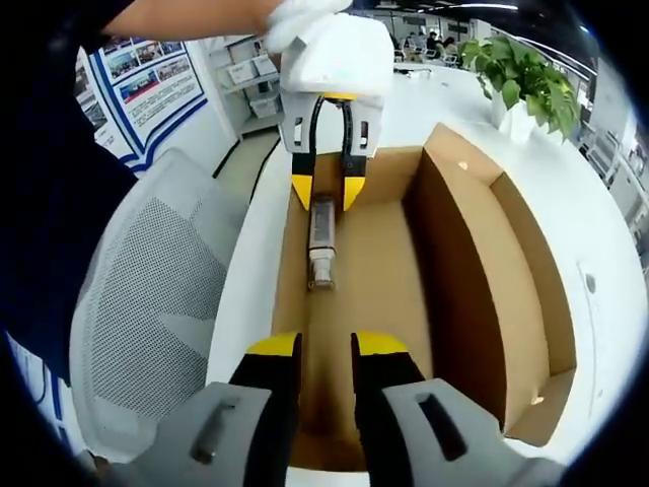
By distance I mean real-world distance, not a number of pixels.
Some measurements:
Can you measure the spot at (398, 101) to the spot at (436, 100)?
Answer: Taking depth into account, the spot at (398, 101) and the spot at (436, 100) are 15.0 centimeters apart.
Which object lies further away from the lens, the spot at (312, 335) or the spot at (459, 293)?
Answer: When the spot at (312, 335) and the spot at (459, 293) are compared by camera distance, the farther is the spot at (312, 335).
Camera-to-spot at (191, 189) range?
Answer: Looking through the camera, the spot at (191, 189) is about 26.7 centimeters away.
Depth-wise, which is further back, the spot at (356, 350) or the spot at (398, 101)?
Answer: Between the spot at (398, 101) and the spot at (356, 350), the one that lies farther from the camera is the spot at (398, 101).
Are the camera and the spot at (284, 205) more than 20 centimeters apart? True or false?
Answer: true
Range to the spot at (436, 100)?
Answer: Seen from the camera, the spot at (436, 100) lies at a depth of 53.0 centimeters.
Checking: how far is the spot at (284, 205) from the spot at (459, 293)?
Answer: The spot at (284, 205) and the spot at (459, 293) are 26.9 centimeters apart.
